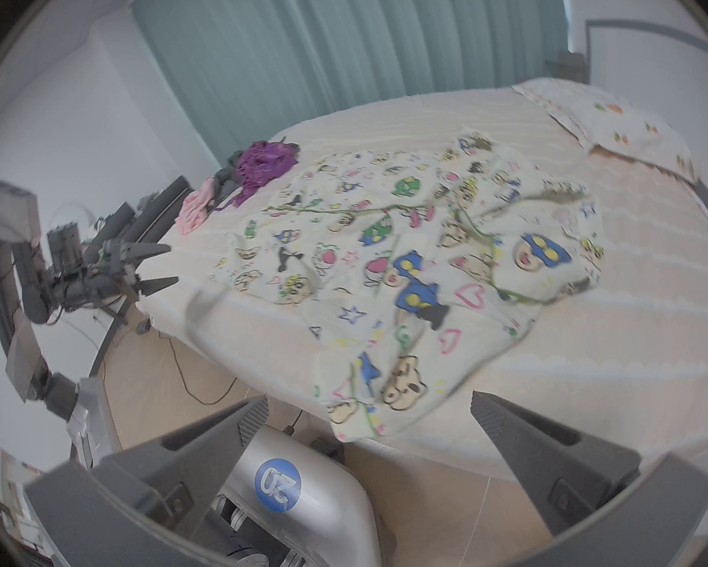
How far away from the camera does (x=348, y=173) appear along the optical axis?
1.452ft

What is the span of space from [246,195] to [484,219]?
0.65 meters

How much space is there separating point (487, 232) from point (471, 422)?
0.19 meters

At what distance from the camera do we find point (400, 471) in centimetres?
42.1

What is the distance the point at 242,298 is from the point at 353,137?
62.2 centimetres

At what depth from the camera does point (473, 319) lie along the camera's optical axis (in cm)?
15.7

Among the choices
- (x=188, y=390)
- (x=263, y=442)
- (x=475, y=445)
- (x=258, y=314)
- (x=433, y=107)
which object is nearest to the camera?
(x=475, y=445)

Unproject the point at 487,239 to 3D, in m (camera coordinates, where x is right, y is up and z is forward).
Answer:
(0.140, 0.047, 0.200)

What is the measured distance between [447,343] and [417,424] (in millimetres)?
71

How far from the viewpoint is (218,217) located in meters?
0.62

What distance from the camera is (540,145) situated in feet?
1.02

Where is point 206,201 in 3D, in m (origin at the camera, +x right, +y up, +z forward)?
(-0.531, 0.295, 0.667)

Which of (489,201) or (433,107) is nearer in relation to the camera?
(489,201)

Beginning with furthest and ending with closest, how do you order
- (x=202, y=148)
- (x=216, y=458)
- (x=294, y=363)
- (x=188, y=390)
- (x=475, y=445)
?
(x=202, y=148), (x=188, y=390), (x=294, y=363), (x=475, y=445), (x=216, y=458)

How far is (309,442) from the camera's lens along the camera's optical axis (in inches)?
20.72

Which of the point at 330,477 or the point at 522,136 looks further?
the point at 522,136

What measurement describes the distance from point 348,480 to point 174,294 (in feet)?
1.73

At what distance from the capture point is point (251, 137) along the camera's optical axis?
1.75 m

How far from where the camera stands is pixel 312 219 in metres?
0.36

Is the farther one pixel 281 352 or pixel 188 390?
pixel 188 390

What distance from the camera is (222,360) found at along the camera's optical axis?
0.29m

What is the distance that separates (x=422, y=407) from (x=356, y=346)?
81 millimetres

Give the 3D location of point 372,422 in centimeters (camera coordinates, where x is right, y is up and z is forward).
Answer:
(1.5, -12.0, 16.4)
